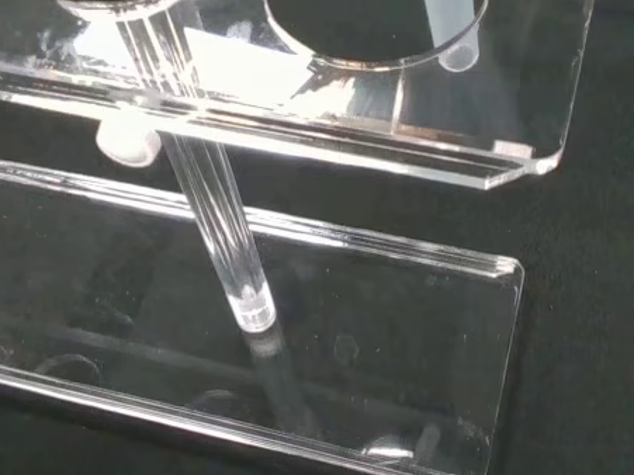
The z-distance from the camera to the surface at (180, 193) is 15.1 inches.
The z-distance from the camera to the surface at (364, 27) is 6.9 inches.
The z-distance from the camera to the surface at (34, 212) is 15.2 inches.
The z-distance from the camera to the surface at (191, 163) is 9.7 inches.
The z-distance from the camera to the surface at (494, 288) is 13.6 inches.
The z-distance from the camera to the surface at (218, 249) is 11.4 inches.
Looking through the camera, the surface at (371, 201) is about 14.7 inches away.
